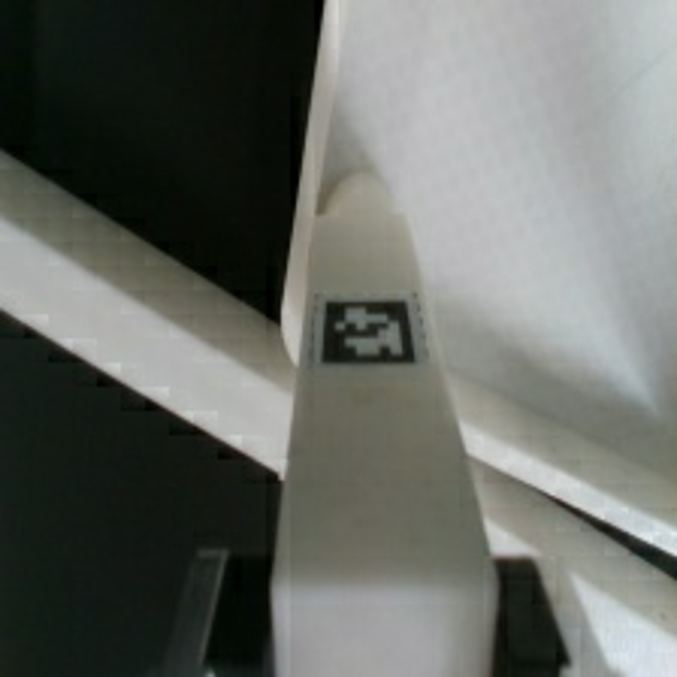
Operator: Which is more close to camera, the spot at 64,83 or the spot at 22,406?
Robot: The spot at 64,83
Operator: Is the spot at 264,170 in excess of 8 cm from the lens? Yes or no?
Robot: Yes
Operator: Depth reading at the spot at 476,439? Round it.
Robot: Around 18 cm
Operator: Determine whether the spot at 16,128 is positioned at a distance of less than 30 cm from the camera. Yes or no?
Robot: Yes
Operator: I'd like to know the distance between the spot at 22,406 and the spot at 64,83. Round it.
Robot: Around 9 cm
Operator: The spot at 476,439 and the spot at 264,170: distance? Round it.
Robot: Around 10 cm
